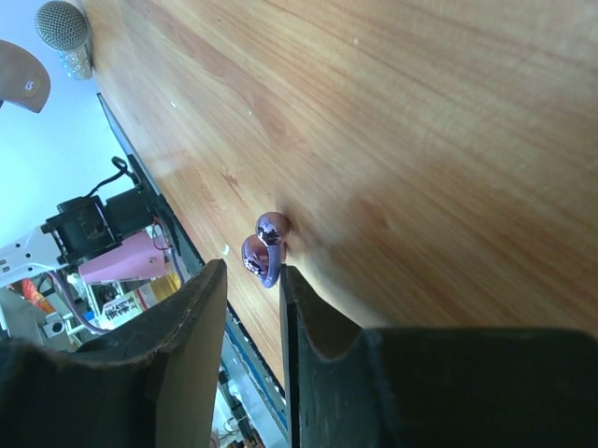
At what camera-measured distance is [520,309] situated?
2.83 inches

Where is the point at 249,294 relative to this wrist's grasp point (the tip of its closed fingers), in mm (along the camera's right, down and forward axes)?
(-18, 33, 135)

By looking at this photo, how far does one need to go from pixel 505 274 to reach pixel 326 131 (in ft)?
0.171

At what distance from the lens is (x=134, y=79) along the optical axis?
32.0 centimetres

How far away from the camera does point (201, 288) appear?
4.29 inches

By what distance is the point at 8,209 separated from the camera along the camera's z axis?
0.792m

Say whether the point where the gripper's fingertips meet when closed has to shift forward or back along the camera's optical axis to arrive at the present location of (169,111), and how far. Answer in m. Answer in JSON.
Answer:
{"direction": "forward", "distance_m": 0.103}

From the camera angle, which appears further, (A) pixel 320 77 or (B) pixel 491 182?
(A) pixel 320 77

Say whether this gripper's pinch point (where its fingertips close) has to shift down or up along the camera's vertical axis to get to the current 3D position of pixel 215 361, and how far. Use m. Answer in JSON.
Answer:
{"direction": "down", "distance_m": 0.025}

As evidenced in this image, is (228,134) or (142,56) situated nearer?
(228,134)

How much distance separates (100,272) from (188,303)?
3.024 ft

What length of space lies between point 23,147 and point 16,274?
0.362 metres

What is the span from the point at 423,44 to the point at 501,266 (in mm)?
39

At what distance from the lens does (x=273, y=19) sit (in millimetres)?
99

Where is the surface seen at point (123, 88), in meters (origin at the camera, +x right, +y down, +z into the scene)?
(-0.178, -0.138, 0.392)

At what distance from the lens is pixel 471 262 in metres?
0.078

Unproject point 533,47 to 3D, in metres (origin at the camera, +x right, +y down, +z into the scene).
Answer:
(0.029, -0.022, 0.051)

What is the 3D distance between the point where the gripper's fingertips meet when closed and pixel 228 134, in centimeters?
6.0

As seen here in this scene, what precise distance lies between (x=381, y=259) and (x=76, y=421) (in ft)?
0.258

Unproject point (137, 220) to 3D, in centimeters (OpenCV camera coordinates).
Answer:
(-23.9, -0.5, 57.6)

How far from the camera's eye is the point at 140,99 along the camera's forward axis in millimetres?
329

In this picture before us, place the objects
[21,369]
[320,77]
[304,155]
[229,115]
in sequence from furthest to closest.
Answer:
[229,115], [304,155], [320,77], [21,369]

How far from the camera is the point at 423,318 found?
3.94 inches

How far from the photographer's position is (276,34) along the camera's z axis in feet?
0.331

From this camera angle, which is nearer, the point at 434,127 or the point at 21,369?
the point at 21,369

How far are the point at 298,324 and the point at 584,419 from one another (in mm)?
61

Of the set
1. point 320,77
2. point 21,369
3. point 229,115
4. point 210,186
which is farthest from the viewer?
point 210,186
